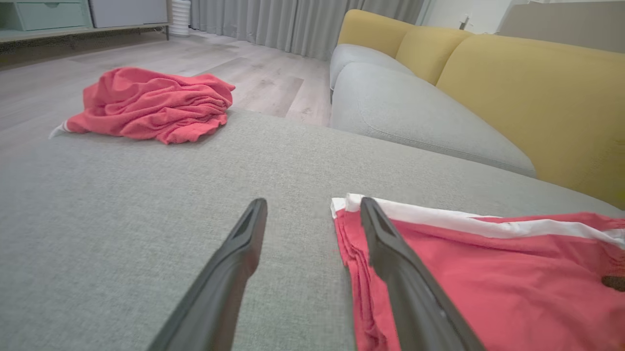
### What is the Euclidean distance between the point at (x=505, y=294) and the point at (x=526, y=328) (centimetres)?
About 2.8 centimetres apart.

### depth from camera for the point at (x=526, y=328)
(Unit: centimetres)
16.9 centimetres from the camera.

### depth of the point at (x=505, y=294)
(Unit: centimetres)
The camera is 19.1 centimetres from the point at (x=505, y=294).

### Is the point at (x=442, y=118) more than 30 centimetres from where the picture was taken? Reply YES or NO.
YES.

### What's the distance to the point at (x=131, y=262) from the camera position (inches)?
About 6.6 inches from the camera.

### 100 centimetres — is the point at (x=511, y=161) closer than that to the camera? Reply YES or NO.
YES.

